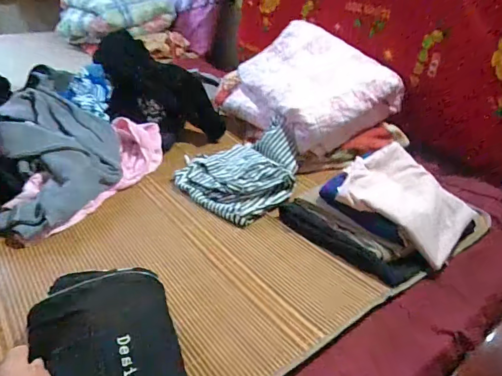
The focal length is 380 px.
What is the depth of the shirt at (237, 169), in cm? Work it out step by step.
Edge pixels: (178, 189), (292, 133)
Actual size ~ 30.0 cm
Apparent size = sqrt((292 - 178)**2 + (189 - 133)**2) = 127 px
Distance from the camera = focal length * actual size / apparent size = 380 * 30.0 / 127 = 89.8 cm
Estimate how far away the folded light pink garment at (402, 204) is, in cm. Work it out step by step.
Edge pixels: (350, 163), (459, 240)
Actual size ~ 25.9 cm
Apparent size = sqrt((459 - 350)**2 + (240 - 163)**2) = 133 px
Distance from the camera = focal length * actual size / apparent size = 380 * 25.9 / 133 = 74.0 cm
